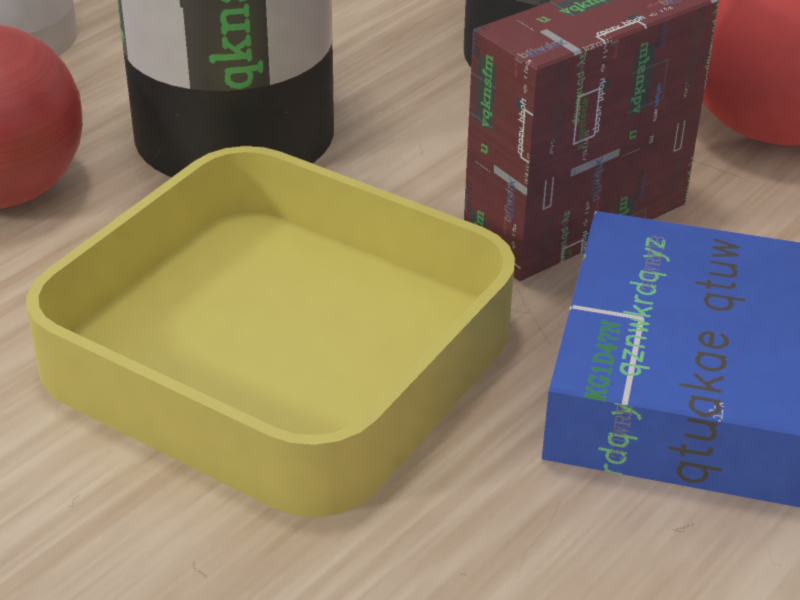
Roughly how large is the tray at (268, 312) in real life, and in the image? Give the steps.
Actual size ≈ 12.4 cm
Opposite edges: (101, 229), (453, 405)
Size in the image = √((453 − 101)² + (405 − 229)²) = 394 px
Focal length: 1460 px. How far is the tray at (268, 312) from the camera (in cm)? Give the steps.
Distance from the camera = focal length × actual size / size in the image = 1460 × 12.4 / 394 = 45.9 cm
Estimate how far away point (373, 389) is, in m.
0.438
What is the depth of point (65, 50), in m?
0.601
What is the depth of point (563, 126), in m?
0.454
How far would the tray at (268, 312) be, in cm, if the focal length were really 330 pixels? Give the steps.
Distance from the camera = focal length × actual size / size in the image = 330 × 12.4 / 394 = 10.4 cm
